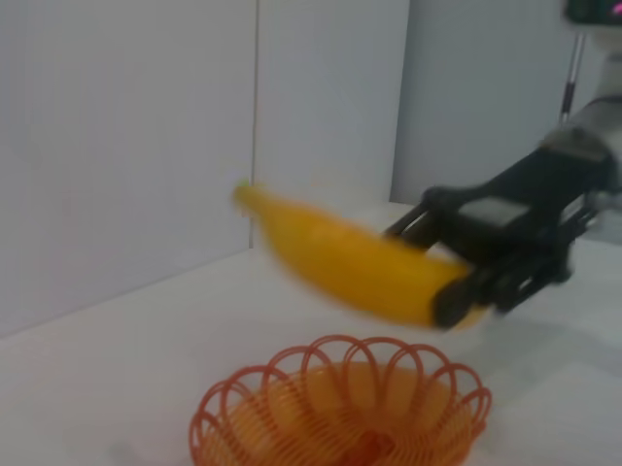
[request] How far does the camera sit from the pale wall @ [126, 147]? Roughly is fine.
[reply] Approximately 0.53m
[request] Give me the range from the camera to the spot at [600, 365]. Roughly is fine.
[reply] Approximately 0.48m
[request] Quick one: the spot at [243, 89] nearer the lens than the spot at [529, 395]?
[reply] No
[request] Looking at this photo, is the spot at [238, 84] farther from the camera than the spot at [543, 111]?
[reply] No
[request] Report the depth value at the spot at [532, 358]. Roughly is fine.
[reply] Approximately 0.49m
